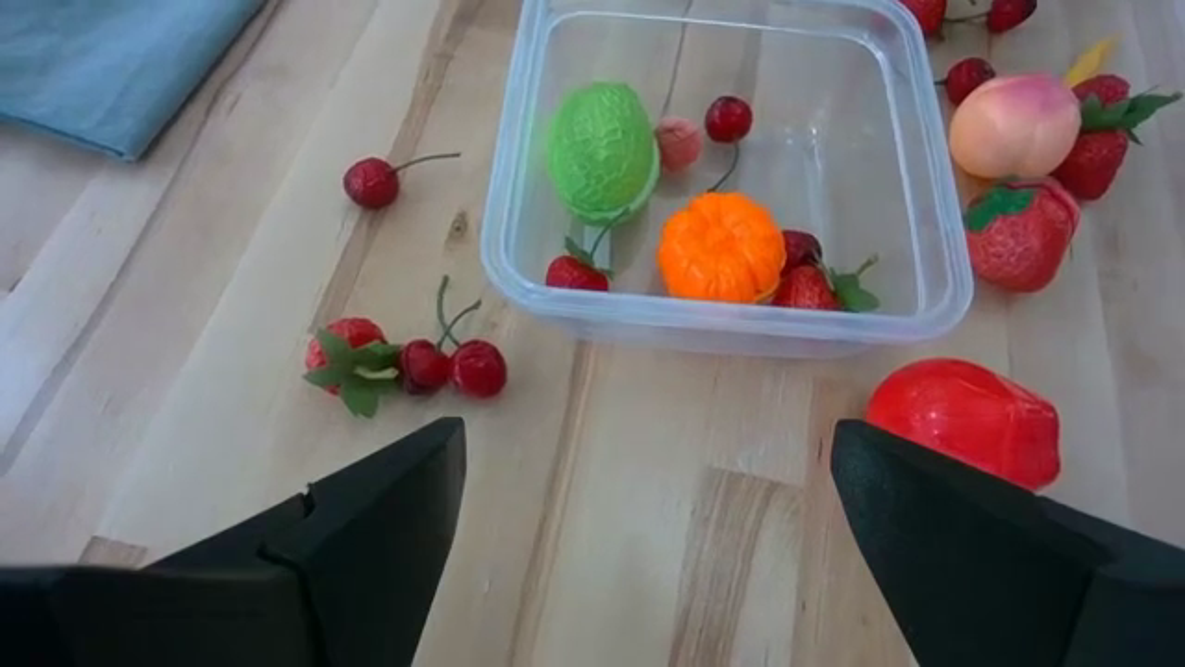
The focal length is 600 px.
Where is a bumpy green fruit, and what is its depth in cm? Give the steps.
Location: (602, 152)
Endpoints: (578, 87), (625, 216)
Span in pixels = sqrt((625 - 578)**2 + (216 - 87)**2) = 137 px
True span ~ 6.0 cm
Depth = focal length * true span / span in pixels = 600 * 6.0 / 137 = 26.3 cm
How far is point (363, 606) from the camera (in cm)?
7.0
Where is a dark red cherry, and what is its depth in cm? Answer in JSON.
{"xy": [728, 121], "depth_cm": 29.2}
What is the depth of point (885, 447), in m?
0.091
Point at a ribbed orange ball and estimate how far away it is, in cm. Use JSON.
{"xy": [721, 249], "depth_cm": 23.8}
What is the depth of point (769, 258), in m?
0.238
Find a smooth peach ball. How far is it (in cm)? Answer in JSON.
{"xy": [1017, 126], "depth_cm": 27.4}
